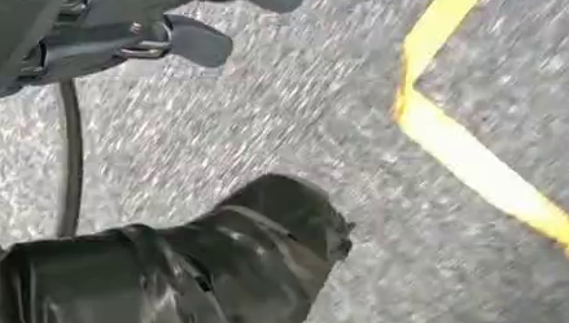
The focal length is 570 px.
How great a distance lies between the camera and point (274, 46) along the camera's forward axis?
1.346 feet

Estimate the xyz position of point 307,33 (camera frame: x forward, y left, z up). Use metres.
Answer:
(0.405, -0.017, 0.090)

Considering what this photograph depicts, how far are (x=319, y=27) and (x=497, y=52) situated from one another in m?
0.121

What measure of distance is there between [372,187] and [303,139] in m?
0.059

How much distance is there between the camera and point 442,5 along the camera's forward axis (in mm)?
382

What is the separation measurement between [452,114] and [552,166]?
0.072 m

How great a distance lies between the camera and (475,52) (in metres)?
0.375

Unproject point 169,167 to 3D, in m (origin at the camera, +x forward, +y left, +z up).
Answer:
(0.434, 0.088, -0.006)

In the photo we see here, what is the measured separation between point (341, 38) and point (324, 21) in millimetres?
17

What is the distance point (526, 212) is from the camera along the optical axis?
0.361m

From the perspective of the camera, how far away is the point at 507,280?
0.362 meters

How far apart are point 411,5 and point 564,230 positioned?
179 millimetres

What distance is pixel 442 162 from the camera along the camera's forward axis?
0.378 metres

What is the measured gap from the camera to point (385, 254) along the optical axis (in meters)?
0.386

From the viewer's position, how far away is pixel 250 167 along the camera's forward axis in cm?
41.7

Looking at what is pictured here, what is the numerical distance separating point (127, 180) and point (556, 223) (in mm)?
313

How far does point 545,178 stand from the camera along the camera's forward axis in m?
0.359

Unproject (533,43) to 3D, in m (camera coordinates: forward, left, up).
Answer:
(0.365, -0.161, 0.076)
